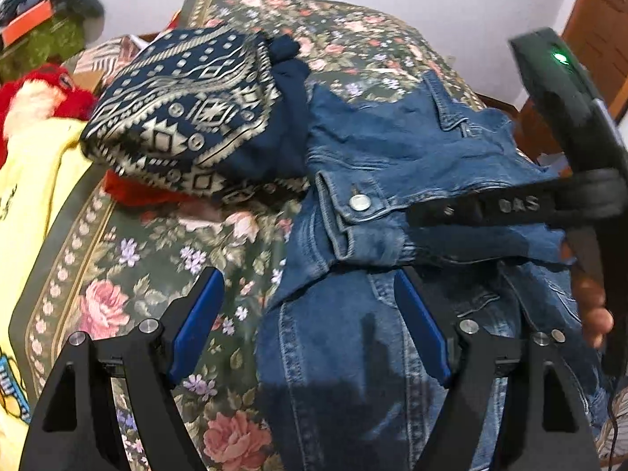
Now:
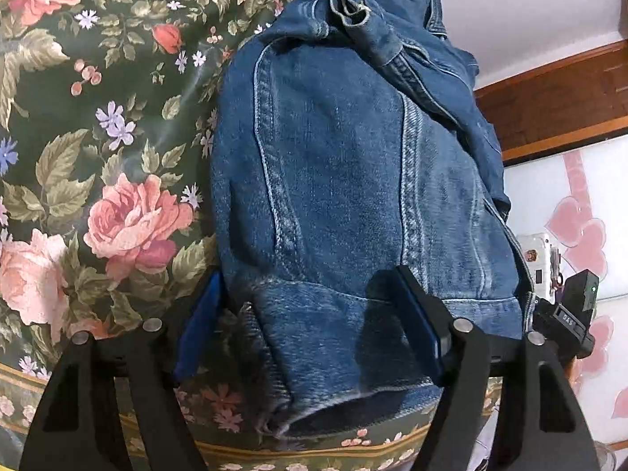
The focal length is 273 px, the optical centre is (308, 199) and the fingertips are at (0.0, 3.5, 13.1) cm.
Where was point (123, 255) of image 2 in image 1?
[232, 460]
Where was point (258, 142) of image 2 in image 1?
[291, 401]
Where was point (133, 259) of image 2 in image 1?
[239, 463]
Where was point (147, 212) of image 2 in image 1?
[242, 435]
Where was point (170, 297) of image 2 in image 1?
out of view
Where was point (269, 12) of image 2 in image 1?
[280, 243]
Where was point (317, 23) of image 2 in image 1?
[314, 266]
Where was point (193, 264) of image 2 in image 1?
[276, 465]
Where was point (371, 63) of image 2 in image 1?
[380, 268]
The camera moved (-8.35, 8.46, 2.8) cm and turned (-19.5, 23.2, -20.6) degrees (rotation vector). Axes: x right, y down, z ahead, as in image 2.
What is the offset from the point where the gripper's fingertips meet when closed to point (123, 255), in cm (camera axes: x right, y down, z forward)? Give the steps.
Match in image 1: (232, 460)
Lens distortion: too large to triangulate
Depth by eye ≈ 11.1 cm
Right of the camera ≈ -9.2 cm
Down from the camera ≈ 2.8 cm
From the fingertips = (right, down, depth) − fingertips = (-9.2, 2.8, 11.1) − (0.0, 3.5, 13.1) = (-9.2, -0.7, -2.0) cm
Is that point where the fingertips would close? no
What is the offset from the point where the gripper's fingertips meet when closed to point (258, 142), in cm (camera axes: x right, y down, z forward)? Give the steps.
Match in image 1: (291, 401)
Lens distortion: too large to triangulate
Depth by eye ≈ 12.3 cm
Right of the camera = (x − centre x) × depth / focal length = (258 − 308) × 12.3 / 273 = -2.3 cm
Down from the camera = (y − centre y) × depth / focal length = (142 − 199) × 12.3 / 273 = -2.6 cm
From the fingertips = (right, down, depth) − fingertips = (-2.3, -2.6, 12.3) − (0.0, 3.5, 13.1) = (-2.3, -6.1, -0.8) cm
Is that point where the fingertips would close? no
